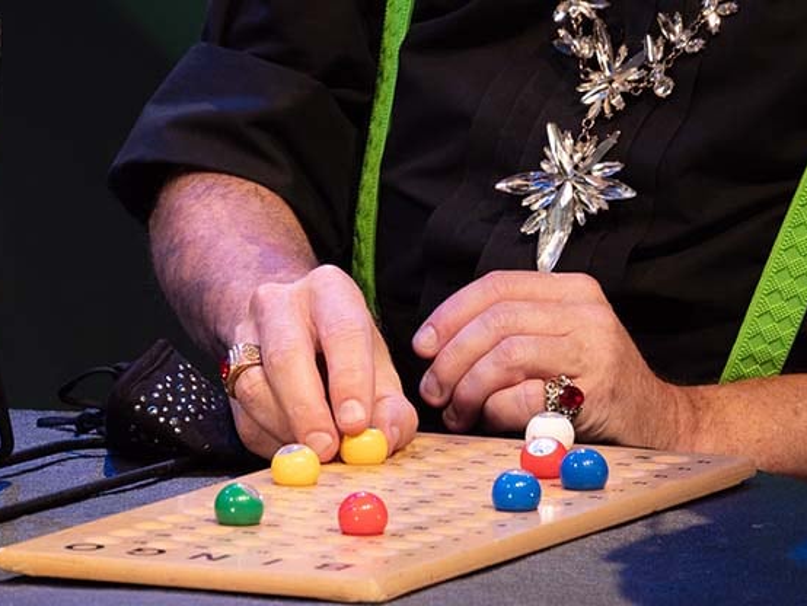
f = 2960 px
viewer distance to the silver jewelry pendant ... 1.55 m
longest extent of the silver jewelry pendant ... 0.08 m
